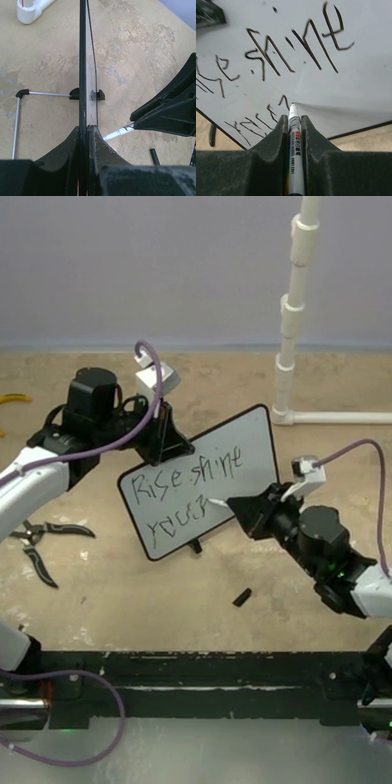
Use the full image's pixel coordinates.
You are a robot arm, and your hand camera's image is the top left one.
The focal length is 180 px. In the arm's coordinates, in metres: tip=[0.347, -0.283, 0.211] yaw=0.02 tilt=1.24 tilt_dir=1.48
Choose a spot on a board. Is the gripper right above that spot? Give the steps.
Board: at (83, 61)
Spot straight below the gripper: (58, 150)
Error right in the picture ~ -0.010 m, ignoring height (the point only appears right of the landing spot because of the viewpoint)
Error up in the picture ~ 0.051 m
Picture right, in the arm's axes = (cos(yaw), sin(yaw)) = (cos(0.02), sin(0.02)) = (1.000, 0.020)
Picture up, in the arm's axes = (-sin(yaw), cos(yaw)) = (-0.020, 1.000)
Move = error right * picture right + error up * picture up = -0.010 * (1.000, 0.020) + 0.051 * (-0.020, 1.000) = (-0.011, 0.051) m
New position = tip + move = (0.347, -0.283) + (-0.011, 0.051) = (0.336, -0.232) m
Length of the move = sqrt((-0.011)**2 + 0.051**2) = 0.052 m
Lined up (within 0.02 m)? 0.052 >= 0.02, so no
